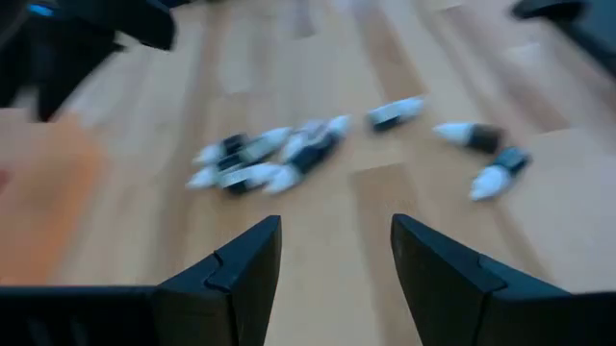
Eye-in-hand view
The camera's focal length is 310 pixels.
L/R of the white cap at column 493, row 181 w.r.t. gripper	right
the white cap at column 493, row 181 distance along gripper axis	3.9 inches
